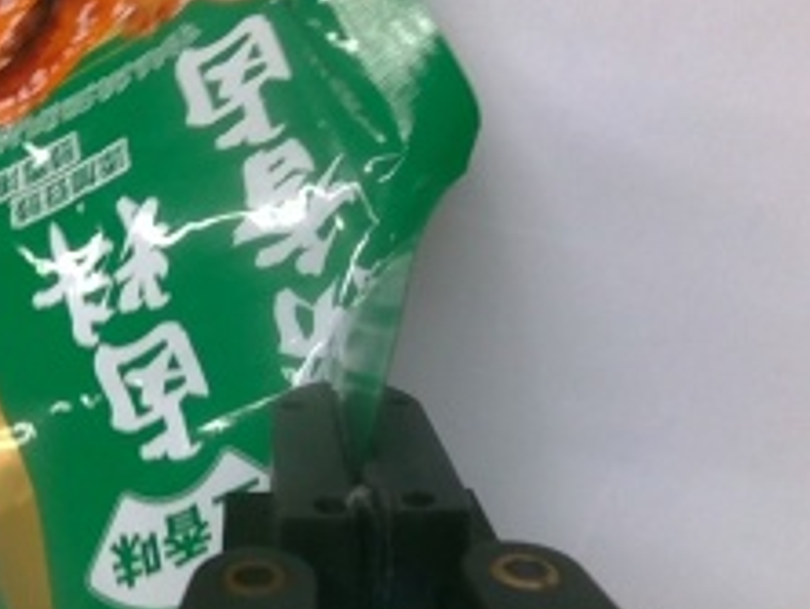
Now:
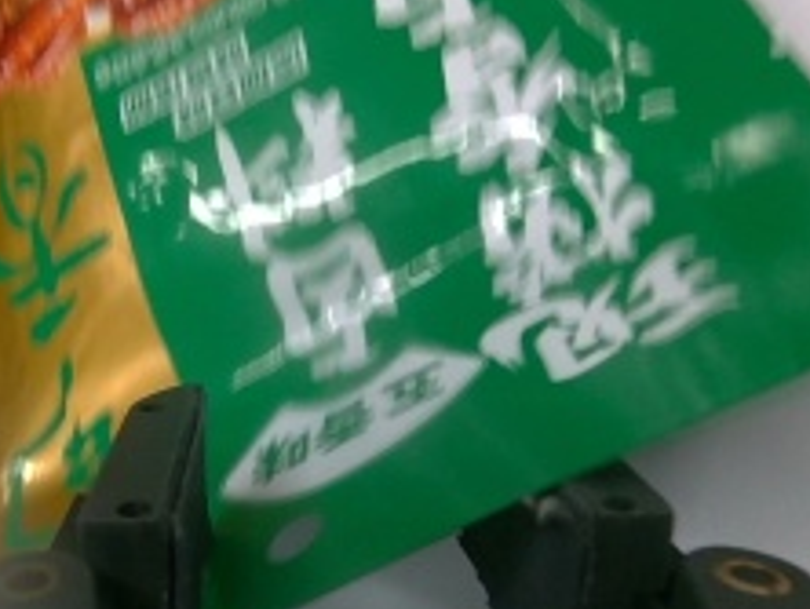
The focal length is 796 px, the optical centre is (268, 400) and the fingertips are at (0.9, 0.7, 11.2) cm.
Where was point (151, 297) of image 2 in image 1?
out of view
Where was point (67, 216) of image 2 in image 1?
out of view
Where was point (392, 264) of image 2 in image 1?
[204, 357]
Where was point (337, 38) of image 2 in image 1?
[153, 138]
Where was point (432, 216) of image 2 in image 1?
[235, 313]
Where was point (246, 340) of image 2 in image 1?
[79, 414]
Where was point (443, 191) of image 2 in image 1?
[244, 289]
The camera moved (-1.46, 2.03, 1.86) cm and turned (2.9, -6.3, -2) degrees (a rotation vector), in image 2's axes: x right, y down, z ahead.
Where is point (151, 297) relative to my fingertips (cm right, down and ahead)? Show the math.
Same point in image 1: out of view, so can't triangulate
Depth ≈ 15.0 cm
Right of the camera = (x - centre x) × depth / focal length = (151 - 268) × 15.0 / 796 = -2.2 cm
Down from the camera = (y - centre y) × depth / focal length = (297 - 400) × 15.0 / 796 = -1.9 cm
Offset = (right, down, depth) - fingertips = (-2.2, -1.9, 15.0) - (0.9, 0.7, 11.2) = (-3.1, -2.6, 3.8) cm
Between the fingers? no
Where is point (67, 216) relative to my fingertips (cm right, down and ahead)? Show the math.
Same point in image 1: out of view, so can't triangulate
Depth ≈ 16.0 cm
Right of the camera = (x - centre x) × depth / focal length = (67 - 268) × 16.0 / 796 = -4.0 cm
Down from the camera = (y - centre y) × depth / focal length = (216 - 400) × 16.0 / 796 = -3.7 cm
Offset = (right, down, depth) - fingertips = (-4.0, -3.7, 16.0) - (0.9, 0.7, 11.2) = (-4.9, -4.4, 4.8) cm
Between the fingers? no
